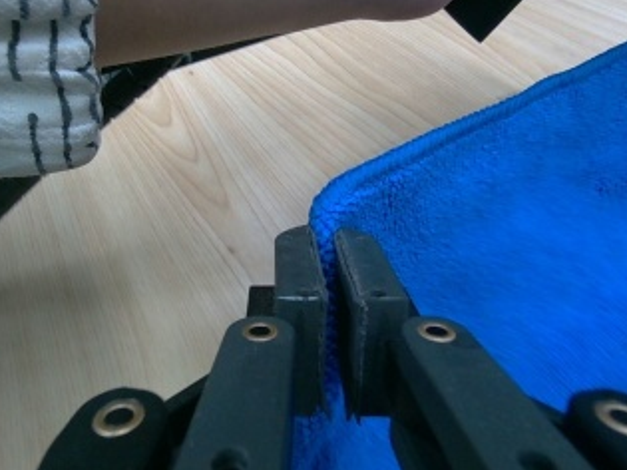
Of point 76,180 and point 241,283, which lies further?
point 76,180

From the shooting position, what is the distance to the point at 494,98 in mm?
275

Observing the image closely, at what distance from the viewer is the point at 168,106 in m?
0.269

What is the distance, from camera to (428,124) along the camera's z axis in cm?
25.8

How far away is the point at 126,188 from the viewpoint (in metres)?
0.221

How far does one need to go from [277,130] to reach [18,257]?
0.493 feet

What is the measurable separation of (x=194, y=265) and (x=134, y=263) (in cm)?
2.8

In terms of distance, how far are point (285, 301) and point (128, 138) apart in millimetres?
213

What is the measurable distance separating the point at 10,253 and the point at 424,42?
11.71 inches

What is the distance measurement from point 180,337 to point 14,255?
0.095 m

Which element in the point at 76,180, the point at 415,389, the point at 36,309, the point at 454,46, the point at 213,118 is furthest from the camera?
the point at 454,46

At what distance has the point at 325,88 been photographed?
282 millimetres

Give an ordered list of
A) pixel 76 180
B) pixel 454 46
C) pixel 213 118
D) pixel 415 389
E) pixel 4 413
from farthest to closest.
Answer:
1. pixel 454 46
2. pixel 213 118
3. pixel 76 180
4. pixel 4 413
5. pixel 415 389

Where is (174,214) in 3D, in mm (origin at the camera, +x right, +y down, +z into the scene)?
(-69, -10, 210)

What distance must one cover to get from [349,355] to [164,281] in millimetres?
125

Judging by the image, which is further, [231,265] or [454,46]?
[454,46]

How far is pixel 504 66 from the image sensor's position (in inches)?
11.81

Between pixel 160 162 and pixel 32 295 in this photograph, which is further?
pixel 160 162

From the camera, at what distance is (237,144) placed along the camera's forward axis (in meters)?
0.245

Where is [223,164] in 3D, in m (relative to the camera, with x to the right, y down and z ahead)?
(-0.050, -0.039, 0.234)

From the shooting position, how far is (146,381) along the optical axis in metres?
0.156

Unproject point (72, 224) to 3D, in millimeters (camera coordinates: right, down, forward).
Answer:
(-119, -5, 205)

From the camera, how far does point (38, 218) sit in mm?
207
